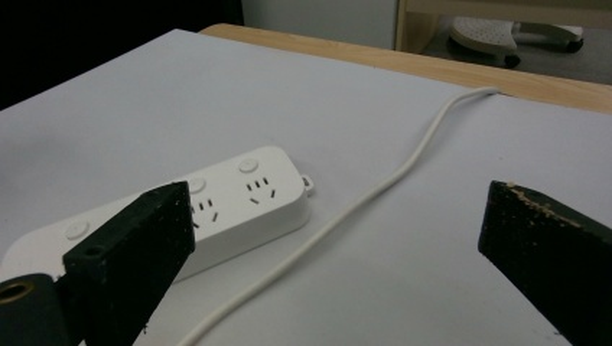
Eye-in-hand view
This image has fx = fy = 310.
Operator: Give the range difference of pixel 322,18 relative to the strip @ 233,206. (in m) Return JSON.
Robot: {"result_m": 1.340}
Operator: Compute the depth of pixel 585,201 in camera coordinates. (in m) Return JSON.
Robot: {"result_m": 0.224}
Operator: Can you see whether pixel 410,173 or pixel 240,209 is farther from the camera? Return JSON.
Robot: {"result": "pixel 410,173"}
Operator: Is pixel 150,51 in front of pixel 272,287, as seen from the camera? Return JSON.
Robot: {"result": false}
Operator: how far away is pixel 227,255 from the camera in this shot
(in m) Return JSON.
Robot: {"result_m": 0.215}
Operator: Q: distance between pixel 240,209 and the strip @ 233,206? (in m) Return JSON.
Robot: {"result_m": 0.006}
